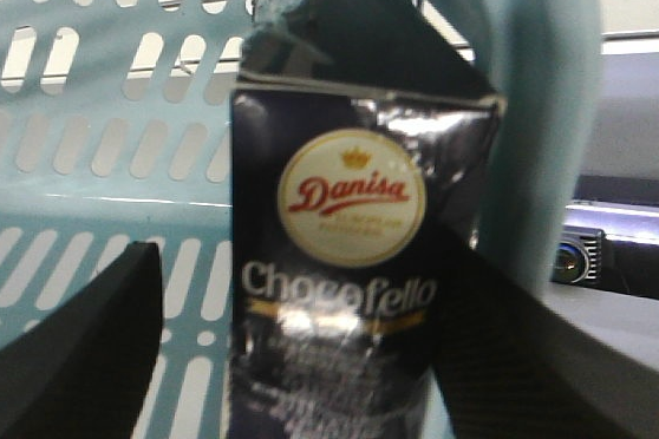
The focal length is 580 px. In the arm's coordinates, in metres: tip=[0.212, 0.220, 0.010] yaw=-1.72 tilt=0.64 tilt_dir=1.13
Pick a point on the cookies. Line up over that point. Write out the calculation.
Cookies: pixel (350, 263)
Where the gripper would land: (292, 287)
Offset right in the picture ≈ 0.022 m
Offset up in the picture ≈ 0.016 m
Picture right, in the arm's axes = (cos(yaw), sin(yaw)) = (cos(-1.72), sin(-1.72)) = (-0.149, -0.989)
Picture up, in the arm's axes = (-sin(yaw), cos(yaw)) = (0.989, -0.149)
Move = offset right × picture right + offset up × picture up = 0.022 × (-0.149, -0.989) + 0.016 × (0.989, -0.149) = (0.013, -0.024) m
New position = tip + move = (0.212, 0.220) + (0.013, -0.024) = (0.225, 0.196) m
Distance to move = √(0.013² + (-0.024)²) = 0.027 m
Lined up already (within 0.02 m)? 0.027 ≥ 0.02, so no
